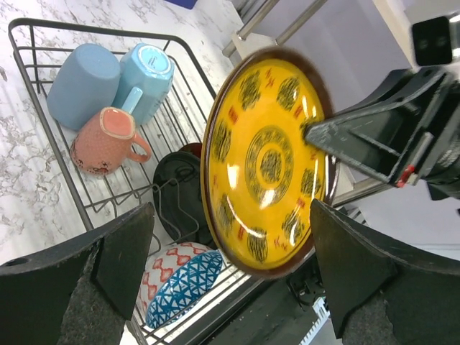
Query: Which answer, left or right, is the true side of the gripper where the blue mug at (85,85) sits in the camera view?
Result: left
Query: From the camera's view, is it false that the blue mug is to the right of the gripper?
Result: yes
